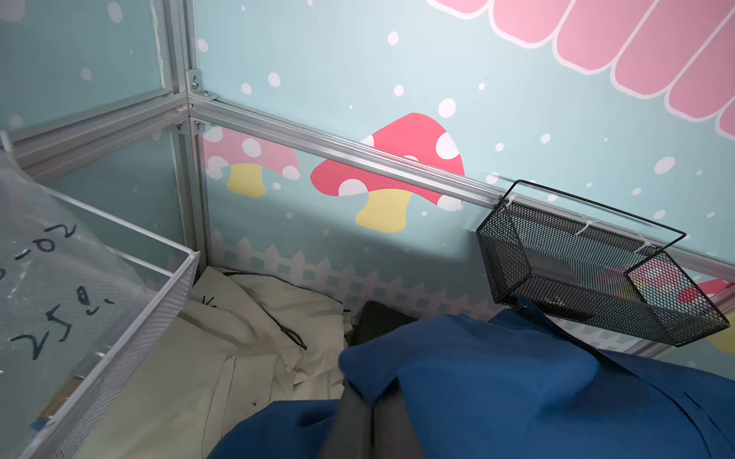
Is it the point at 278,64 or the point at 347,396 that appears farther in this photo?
the point at 278,64

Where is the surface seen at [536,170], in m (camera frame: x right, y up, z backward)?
(0.303, 0.090, -0.471)

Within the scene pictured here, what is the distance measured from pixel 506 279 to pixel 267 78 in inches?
18.34

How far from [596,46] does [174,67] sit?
0.594m

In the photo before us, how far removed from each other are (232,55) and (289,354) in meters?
0.490

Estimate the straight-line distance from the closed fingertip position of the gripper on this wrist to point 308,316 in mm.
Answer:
517

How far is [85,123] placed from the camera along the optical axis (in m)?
0.258

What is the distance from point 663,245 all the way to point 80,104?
3.004 feet

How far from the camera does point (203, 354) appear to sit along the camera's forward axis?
1.325 ft

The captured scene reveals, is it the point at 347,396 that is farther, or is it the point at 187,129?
the point at 187,129

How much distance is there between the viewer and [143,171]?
14.57 inches

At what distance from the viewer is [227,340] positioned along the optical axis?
1.497 ft

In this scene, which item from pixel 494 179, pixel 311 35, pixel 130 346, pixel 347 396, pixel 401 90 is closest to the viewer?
pixel 347 396

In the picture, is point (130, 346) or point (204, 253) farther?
point (204, 253)

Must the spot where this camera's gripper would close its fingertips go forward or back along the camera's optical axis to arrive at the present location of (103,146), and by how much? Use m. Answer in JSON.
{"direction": "forward", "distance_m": 0.175}

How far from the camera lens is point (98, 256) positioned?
20.6 centimetres

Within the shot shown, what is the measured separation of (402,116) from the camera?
422 mm

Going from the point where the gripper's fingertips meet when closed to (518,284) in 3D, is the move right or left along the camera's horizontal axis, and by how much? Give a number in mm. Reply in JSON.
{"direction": "right", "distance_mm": 209}

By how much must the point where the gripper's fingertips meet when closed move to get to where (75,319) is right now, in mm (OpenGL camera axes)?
(-210, -14, -87)

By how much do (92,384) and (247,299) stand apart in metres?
0.415

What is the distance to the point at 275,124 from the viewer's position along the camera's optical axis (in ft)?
1.306

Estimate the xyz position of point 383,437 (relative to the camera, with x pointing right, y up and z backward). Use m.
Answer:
(0.003, -0.049, -0.062)

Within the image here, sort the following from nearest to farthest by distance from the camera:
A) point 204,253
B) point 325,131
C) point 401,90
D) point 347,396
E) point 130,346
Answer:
1. point 347,396
2. point 130,346
3. point 401,90
4. point 325,131
5. point 204,253

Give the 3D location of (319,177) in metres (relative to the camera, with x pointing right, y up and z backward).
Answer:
(-0.096, 0.080, -0.485)

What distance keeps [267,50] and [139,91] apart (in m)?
0.172

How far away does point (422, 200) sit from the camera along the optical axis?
50.8cm

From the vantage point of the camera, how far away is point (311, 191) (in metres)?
0.501
